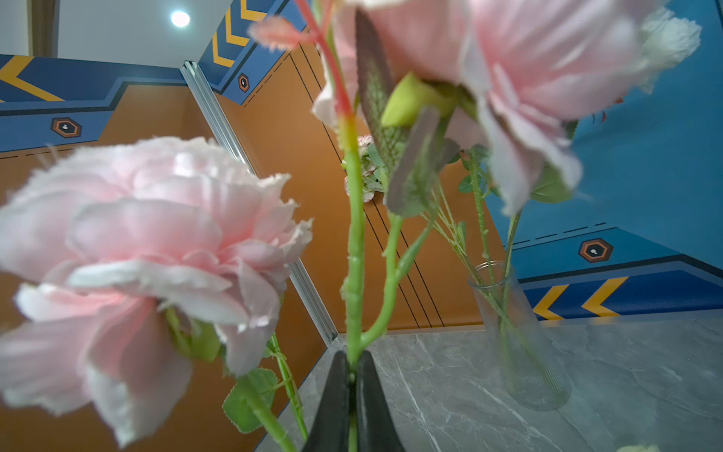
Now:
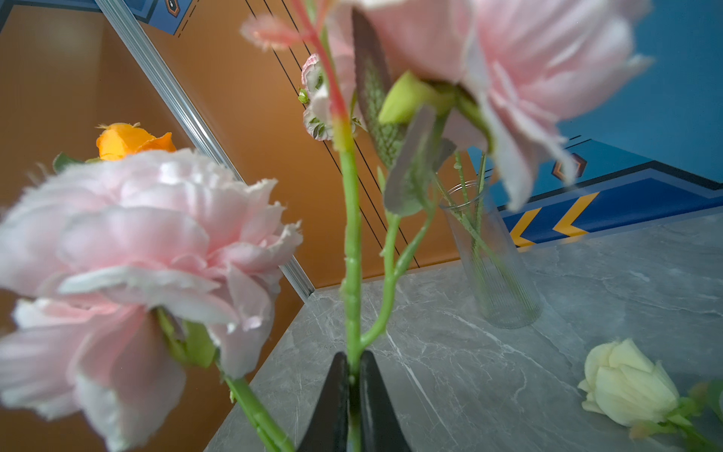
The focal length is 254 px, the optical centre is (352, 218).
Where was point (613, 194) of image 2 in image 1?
[643, 281]
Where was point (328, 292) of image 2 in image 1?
hidden
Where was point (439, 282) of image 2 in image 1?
[464, 346]
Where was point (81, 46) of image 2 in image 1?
[169, 113]
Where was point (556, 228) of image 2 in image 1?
[585, 306]
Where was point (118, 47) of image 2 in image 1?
[195, 112]
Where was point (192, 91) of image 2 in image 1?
[249, 148]
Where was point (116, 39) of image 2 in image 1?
[195, 106]
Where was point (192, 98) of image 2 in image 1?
[248, 153]
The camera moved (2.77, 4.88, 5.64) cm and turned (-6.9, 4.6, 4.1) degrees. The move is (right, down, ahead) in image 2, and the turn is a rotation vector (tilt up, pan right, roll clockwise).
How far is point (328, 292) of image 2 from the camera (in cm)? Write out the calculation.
In image 1: hidden, so can't triangulate
Estimated depth ≈ 77.0 cm
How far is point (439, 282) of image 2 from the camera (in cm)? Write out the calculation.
In image 1: (464, 346)
Lens distortion: small, but non-square pixels can throw off triangulation
Estimated depth ≈ 54.3 cm
